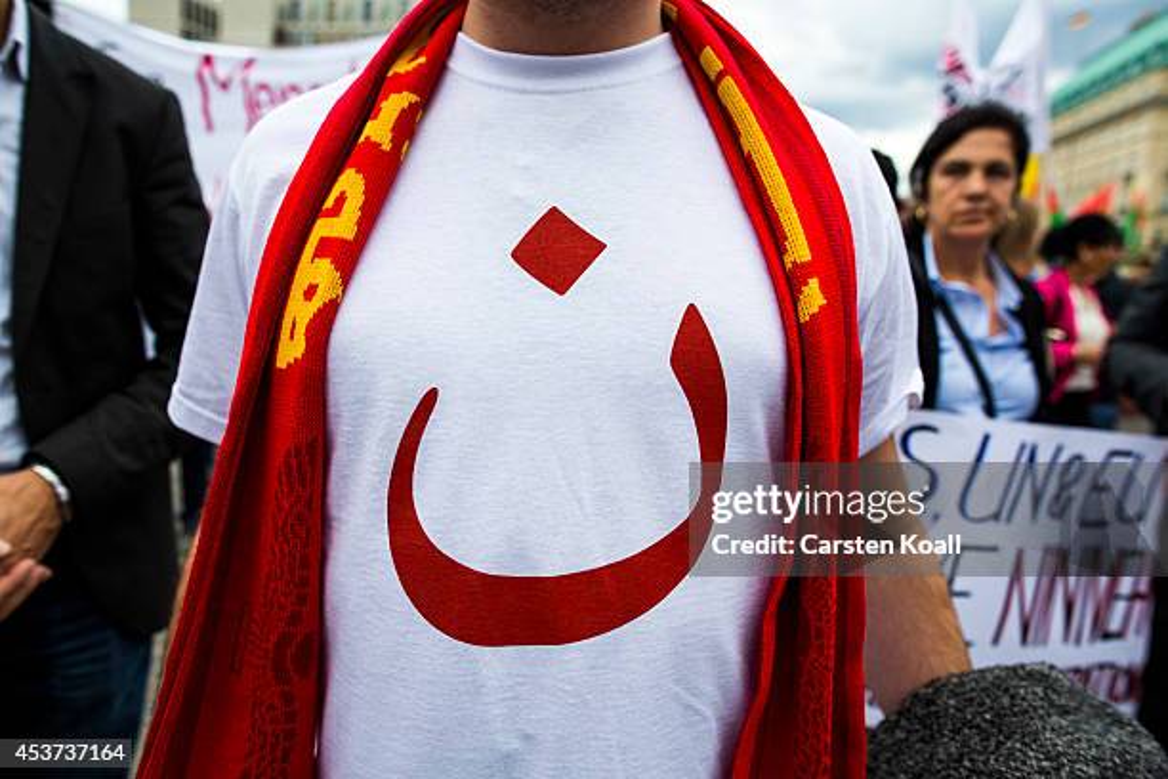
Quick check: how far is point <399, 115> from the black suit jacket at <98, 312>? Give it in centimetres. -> 59.8
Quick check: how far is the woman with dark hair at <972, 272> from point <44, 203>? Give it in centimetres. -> 154.6
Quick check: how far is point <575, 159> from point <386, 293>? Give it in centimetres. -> 18.9
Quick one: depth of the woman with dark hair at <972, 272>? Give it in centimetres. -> 232.5
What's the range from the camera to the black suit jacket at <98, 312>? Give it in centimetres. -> 151.2
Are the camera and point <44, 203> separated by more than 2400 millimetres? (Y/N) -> N
